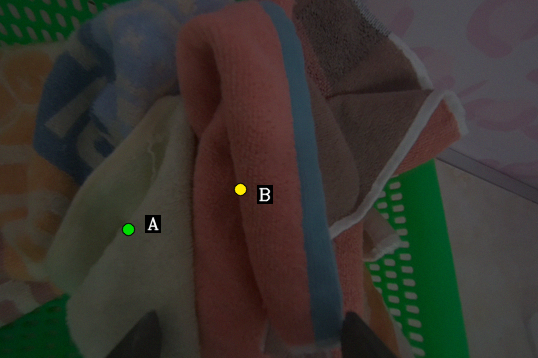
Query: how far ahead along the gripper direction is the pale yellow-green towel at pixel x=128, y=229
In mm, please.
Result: 22
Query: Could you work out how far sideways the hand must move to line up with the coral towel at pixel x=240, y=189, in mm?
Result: 2 left
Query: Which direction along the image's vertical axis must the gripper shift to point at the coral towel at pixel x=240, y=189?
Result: up
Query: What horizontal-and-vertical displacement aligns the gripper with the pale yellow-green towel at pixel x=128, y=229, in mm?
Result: 46 left, 25 up
